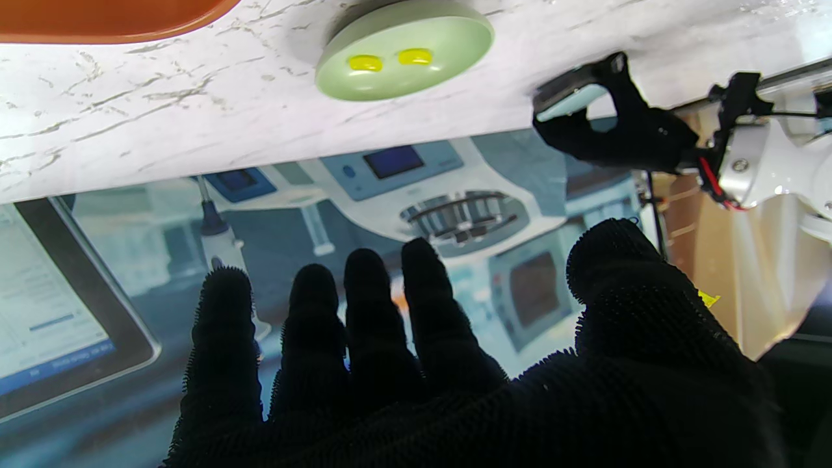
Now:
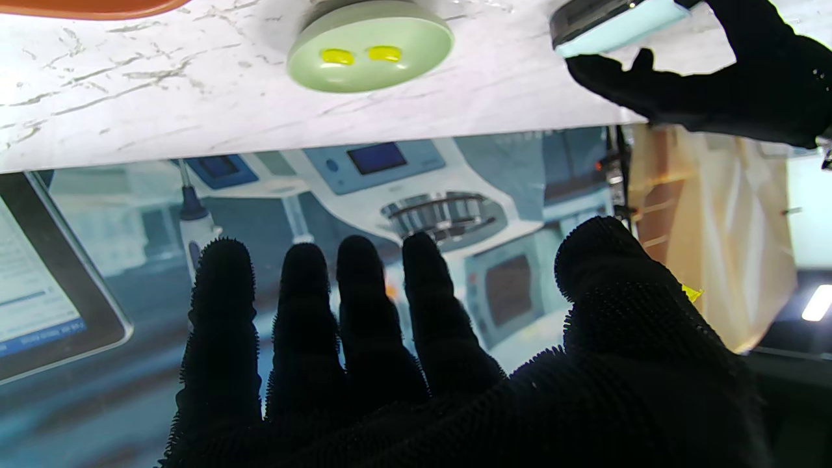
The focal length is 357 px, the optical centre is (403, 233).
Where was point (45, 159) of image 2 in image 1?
[67, 184]
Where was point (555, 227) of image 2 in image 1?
[579, 221]
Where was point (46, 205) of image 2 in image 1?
[70, 227]
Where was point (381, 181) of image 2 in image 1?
[399, 184]
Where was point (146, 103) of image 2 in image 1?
[167, 124]
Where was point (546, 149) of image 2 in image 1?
hidden
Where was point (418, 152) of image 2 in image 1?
[435, 153]
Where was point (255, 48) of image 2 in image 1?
[279, 60]
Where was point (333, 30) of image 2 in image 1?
[368, 37]
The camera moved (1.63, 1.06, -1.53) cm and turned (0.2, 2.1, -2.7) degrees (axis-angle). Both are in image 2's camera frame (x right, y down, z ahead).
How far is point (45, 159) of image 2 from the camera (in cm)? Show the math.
Match in image 1: (67, 184)
Lens distortion: small
With the camera's turn undone = (67, 184) rotated by (-0.2, -2.1, 2.7) degrees = (44, 167)
Disparity in y = 167 - 159 = 8 px, too small to triangulate
Depth by eye ≈ 33.1 cm
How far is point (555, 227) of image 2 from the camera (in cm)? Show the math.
Match in image 1: (579, 221)
Lens distortion: small
With the camera's turn undone = (579, 221) rotated by (-0.2, -2.1, 2.7) degrees = (563, 230)
Disparity in x = 563 - 555 = 8 px, too small to triangulate
Depth by eye ≈ 104.5 cm
